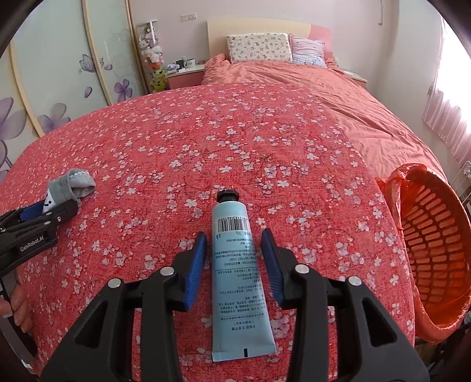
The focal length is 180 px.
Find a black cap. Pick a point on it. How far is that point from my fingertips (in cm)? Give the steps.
Where the fingertips would meet: at (236, 241), depth ~ 12.9 cm
Black cap: at (226, 195), depth ~ 12.8 cm
Forward = object depth - fingertip depth = 12.8 - 12.9 = -0.1 cm
Right of the fingertips ~ -0.7 cm
Down from the fingertips ~ -3.4 cm
Distance = sqrt(forward**2 + right**2 + down**2) = sqrt((-0.1)**2 + (-0.7)**2 + (-3.4)**2) = 3.5 cm
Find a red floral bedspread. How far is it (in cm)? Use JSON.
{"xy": [159, 155], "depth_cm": 18.7}
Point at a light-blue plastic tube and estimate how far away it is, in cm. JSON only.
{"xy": [243, 333], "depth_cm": 6.8}
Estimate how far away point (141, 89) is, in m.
1.651
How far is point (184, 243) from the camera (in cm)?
12.2
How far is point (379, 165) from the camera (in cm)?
48.8
